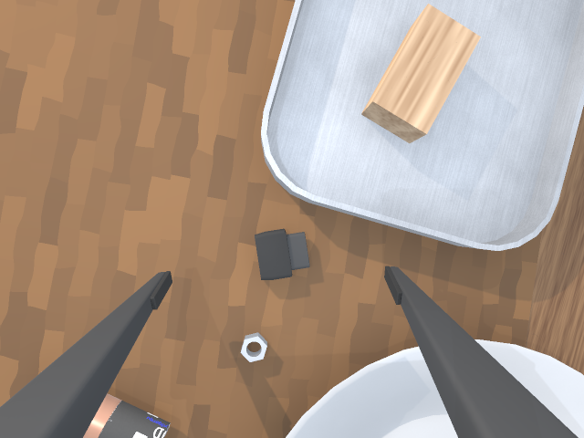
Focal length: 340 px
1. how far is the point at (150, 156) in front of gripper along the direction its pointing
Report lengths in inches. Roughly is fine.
Approx. 2 inches
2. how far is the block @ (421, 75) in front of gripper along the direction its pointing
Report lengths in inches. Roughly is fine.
Approx. 2 inches
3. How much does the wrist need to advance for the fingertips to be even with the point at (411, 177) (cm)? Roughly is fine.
Approx. 5 centimeters
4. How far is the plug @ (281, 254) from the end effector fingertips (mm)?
Approx. 22 millimeters
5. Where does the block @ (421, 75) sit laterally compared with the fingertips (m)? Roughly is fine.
0.07 meters right
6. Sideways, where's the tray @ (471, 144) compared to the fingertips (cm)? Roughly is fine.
11 centimeters right
